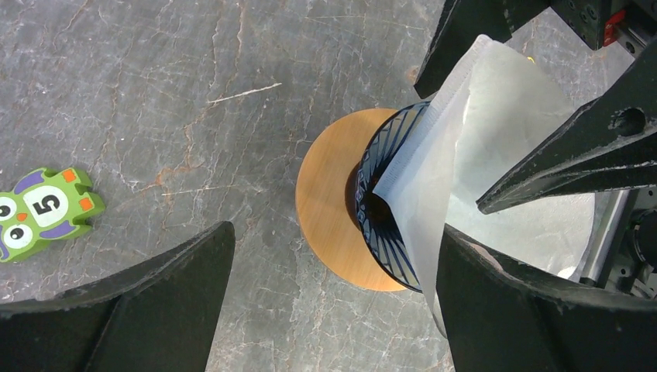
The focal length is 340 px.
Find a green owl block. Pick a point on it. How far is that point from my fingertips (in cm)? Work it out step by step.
Where the fingertips would meet: pixel (329, 229), depth ≈ 14.9 cm
Green owl block: pixel (46, 208), depth ≈ 24.4 cm
Ahead = object depth - fingertip depth = 24.4 - 14.9 = 9.5 cm
Right of the fingertips ≈ -20.9 cm
Down from the fingertips ≈ -0.3 cm
Total distance = √(ahead² + right² + down²) = √(9.5² + (-20.9)² + (-0.3)²) = 23.0 cm
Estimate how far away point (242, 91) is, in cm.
30.5
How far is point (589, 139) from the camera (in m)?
0.109
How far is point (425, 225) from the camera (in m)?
0.132
